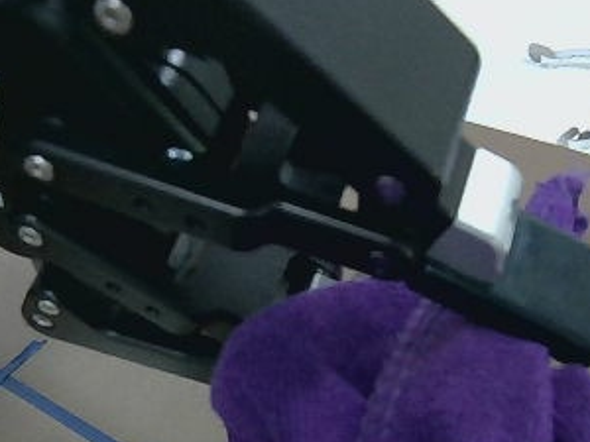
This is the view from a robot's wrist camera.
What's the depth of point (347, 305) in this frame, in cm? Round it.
about 18 centimeters

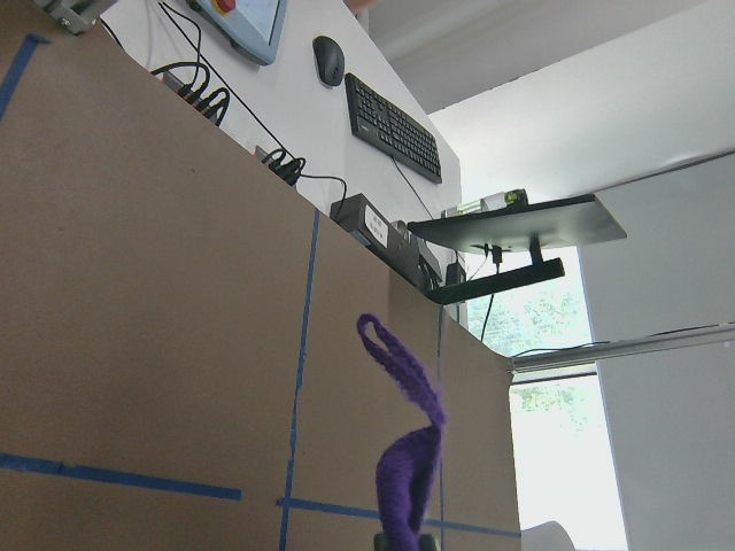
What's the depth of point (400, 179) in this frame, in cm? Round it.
about 131 centimeters

